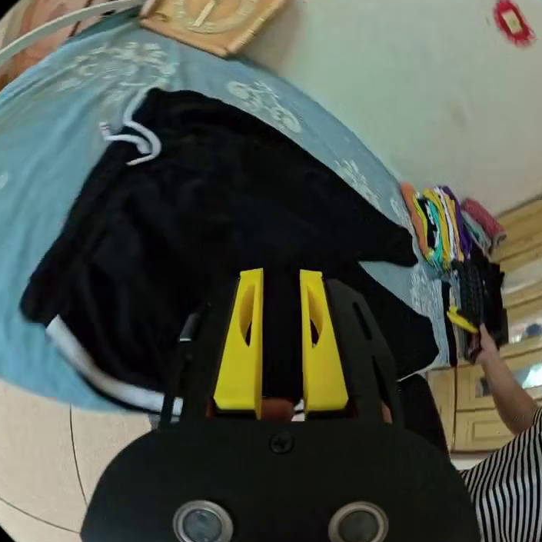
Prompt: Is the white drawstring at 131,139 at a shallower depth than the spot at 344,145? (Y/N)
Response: Y

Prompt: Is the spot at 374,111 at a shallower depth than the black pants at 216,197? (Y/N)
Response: N

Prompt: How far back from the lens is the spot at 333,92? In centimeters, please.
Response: about 79.1cm

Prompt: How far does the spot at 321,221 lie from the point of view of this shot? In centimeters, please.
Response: about 49.5cm

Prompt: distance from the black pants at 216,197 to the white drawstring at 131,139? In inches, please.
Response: about 6.7in

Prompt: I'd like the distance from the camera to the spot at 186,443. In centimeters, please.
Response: about 4.5cm

